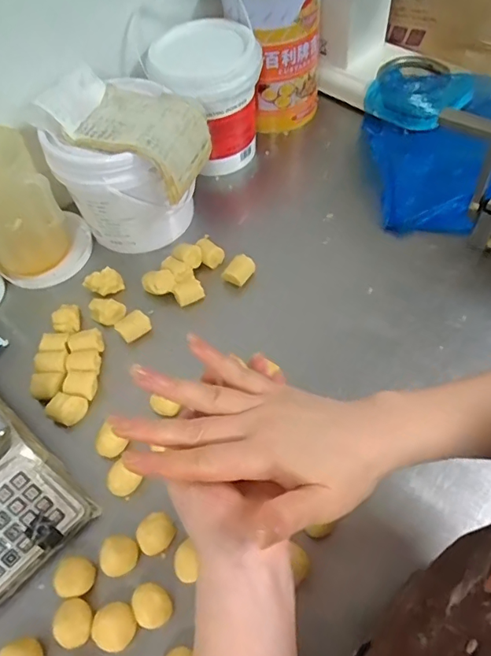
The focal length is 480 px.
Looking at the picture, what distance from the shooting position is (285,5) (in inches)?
30.07

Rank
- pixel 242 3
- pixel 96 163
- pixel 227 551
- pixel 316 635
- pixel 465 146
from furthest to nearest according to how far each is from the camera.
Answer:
1. pixel 465 146
2. pixel 242 3
3. pixel 96 163
4. pixel 316 635
5. pixel 227 551

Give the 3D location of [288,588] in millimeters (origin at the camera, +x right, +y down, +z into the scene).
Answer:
(25, 154, 282)

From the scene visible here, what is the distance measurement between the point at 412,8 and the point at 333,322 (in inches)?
28.92

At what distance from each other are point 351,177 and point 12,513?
735mm

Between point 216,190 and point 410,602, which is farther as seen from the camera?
point 216,190

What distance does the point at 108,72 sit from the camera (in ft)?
2.61

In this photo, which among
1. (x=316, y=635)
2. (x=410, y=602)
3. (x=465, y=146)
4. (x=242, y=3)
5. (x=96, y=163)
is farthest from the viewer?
(x=465, y=146)

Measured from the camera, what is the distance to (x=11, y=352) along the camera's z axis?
82.3 centimetres

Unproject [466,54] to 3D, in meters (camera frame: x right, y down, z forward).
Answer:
(0.455, -0.563, 0.985)

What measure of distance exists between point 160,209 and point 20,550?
496 millimetres

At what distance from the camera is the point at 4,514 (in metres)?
0.53

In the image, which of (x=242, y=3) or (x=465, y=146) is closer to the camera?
(x=242, y=3)

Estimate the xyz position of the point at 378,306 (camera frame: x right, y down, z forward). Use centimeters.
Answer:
(20.4, -3.3, 73.1)

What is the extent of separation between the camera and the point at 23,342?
0.83 metres

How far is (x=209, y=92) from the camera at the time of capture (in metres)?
0.76

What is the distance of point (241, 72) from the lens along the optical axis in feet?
2.50

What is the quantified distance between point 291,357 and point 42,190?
1.425ft

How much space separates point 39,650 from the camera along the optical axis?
499 mm

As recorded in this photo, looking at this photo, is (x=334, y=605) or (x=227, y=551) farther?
(x=334, y=605)

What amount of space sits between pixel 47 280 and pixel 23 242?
7.1 centimetres

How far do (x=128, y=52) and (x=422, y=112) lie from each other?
556 mm

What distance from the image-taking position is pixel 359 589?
527 mm
